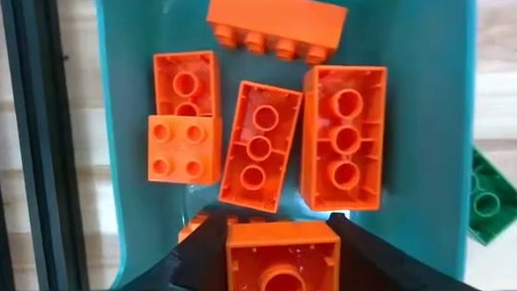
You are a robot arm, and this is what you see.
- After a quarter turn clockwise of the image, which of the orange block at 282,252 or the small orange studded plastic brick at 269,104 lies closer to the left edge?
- The orange block
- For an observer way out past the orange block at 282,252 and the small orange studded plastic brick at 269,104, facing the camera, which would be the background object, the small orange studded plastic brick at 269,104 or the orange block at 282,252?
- The orange block
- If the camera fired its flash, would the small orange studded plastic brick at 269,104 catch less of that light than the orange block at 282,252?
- Yes
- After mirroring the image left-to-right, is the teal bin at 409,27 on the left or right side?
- Left
